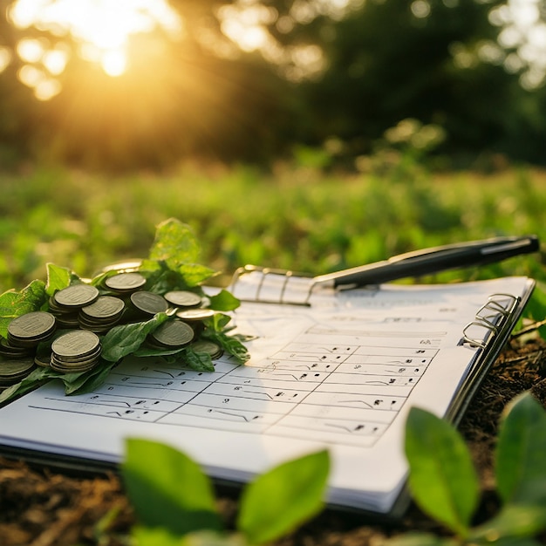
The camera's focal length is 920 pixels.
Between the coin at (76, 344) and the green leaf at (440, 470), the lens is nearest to the green leaf.
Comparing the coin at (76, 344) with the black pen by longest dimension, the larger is the black pen.
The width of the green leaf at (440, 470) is 0.024 m.
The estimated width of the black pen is 0.014 m.
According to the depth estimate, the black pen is 0.560 m from the camera.
